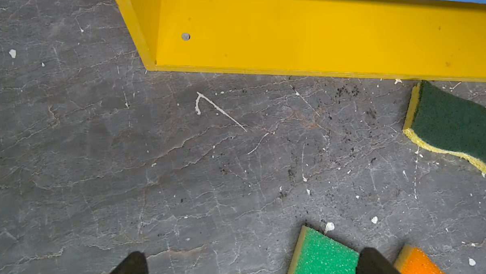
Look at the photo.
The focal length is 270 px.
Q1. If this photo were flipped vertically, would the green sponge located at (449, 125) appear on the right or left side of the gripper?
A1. right

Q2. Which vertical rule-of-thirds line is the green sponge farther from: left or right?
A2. left

